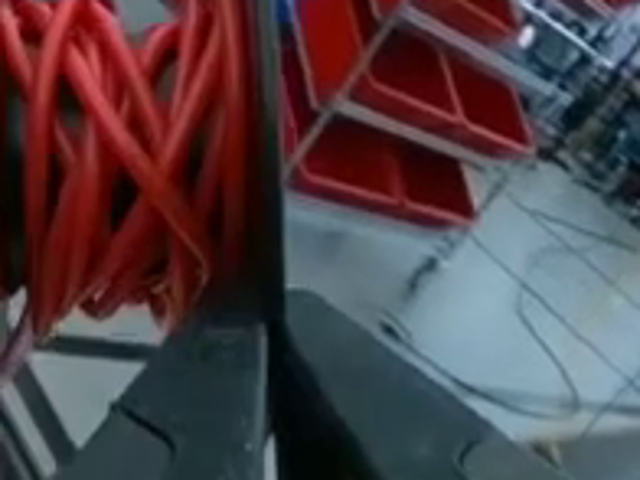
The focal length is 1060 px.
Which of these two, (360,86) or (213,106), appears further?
(360,86)

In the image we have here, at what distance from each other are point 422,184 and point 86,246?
3641mm

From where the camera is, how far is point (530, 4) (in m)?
3.647

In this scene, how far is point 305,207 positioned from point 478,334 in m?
0.897

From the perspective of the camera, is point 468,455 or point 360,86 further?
point 360,86

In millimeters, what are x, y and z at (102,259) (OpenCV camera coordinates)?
(-24, 2, 113)

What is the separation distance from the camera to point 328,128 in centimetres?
333.2

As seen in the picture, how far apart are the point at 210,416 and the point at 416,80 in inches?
131.54

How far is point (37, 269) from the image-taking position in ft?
0.368

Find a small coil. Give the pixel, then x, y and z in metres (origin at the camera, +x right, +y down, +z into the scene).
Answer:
(83, 158), at (-0.025, -0.009, 0.110)

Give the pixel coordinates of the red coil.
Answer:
[99, 305]

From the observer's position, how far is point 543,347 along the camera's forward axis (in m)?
4.262

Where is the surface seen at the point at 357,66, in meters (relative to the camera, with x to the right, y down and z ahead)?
(0.101, -0.510, 3.116)

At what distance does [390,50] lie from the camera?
3.256m

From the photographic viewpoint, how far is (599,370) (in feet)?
14.228

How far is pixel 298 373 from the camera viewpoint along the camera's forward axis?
3.48 inches

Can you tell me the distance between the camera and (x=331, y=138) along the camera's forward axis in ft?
11.049

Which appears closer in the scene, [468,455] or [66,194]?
[468,455]

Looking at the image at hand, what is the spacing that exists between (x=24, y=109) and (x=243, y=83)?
0.94 inches
